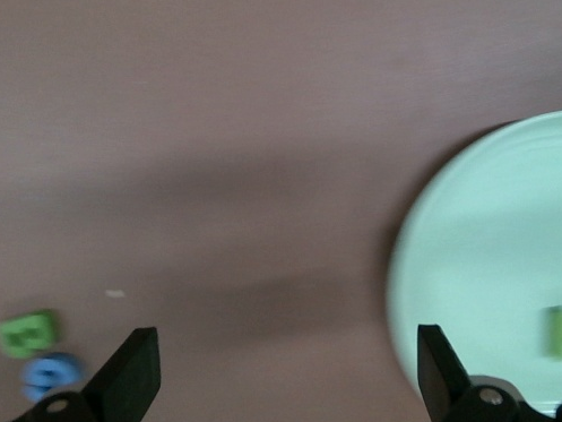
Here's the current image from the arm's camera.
Your fingertips get to the plate near 496,239 if you move the hand 4.6 in to the right, 0.4 in up and 3.5 in forward.
